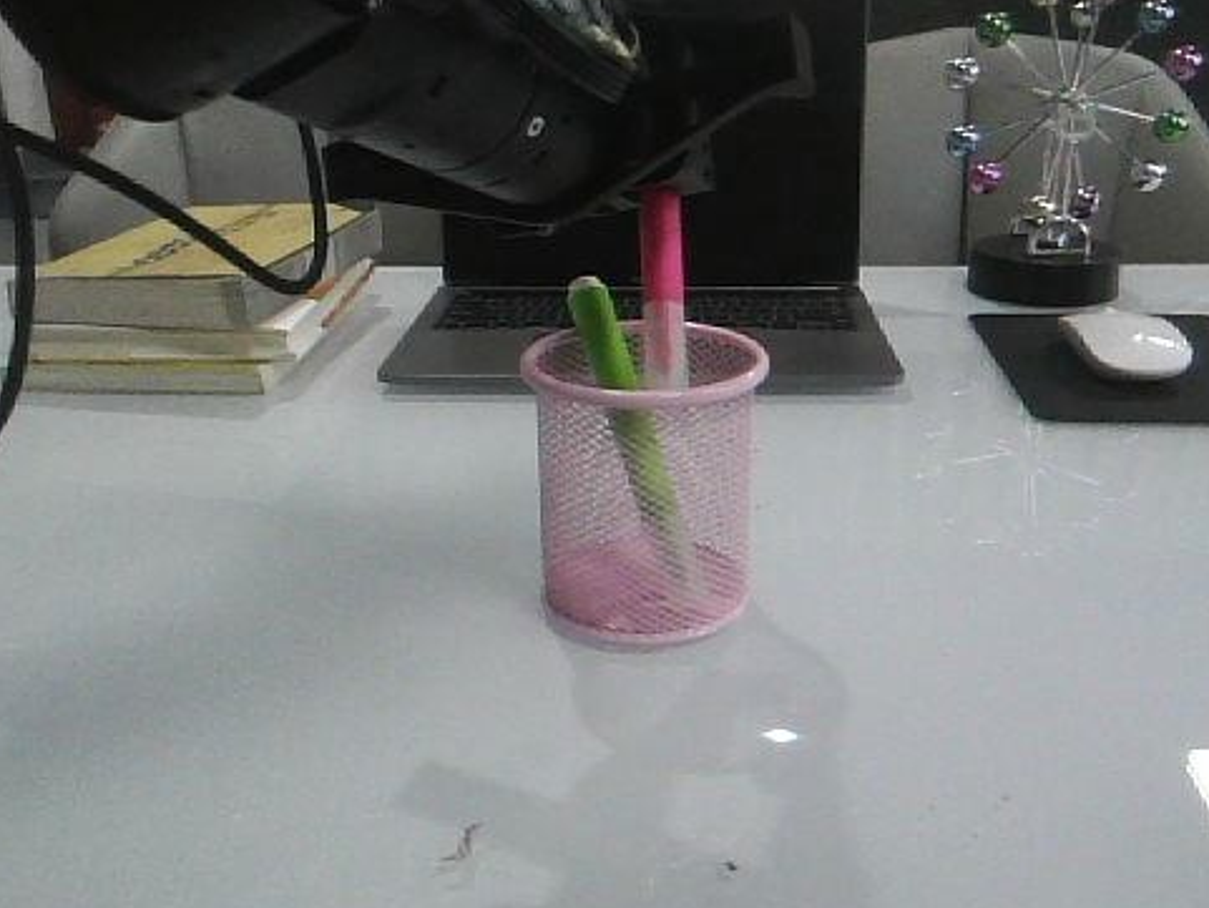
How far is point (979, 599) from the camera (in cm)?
48.9
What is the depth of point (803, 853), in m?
0.35
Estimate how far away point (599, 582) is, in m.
0.45
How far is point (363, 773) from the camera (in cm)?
39.0
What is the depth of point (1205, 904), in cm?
33.4
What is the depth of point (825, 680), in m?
0.44
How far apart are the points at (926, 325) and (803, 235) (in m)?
0.11
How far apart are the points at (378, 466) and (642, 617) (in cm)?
22.7
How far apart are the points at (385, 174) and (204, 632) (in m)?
0.19
